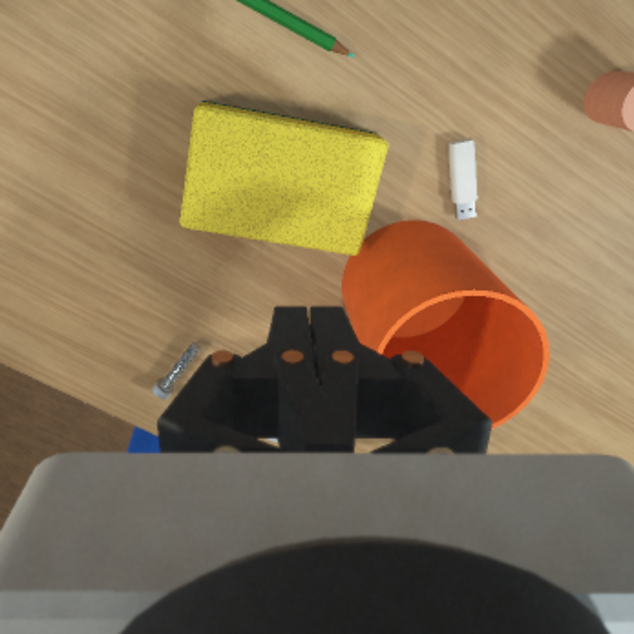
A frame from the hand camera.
1. What's the z-distance of the mug at (452, 329) from the camera?
about 37.6 cm
2. What's the z-distance of the pencil at (254, 0) from the camera?
about 26.5 cm
3. What's the z-distance of the cylinder at (633, 101) from the camera?
about 28.9 cm
4. What's the z-distance of the sponge at (280, 178) from the camera?
about 29.6 cm
5. What's the z-distance of the bolt at (176, 371) from the camera?
about 37.6 cm
6. What's the z-distance of the USB stick at (463, 178) from the camera?
about 32.8 cm
7. For my depth test, please say which of the point at (614, 50) and the point at (552, 302) is the farther object.
the point at (552, 302)
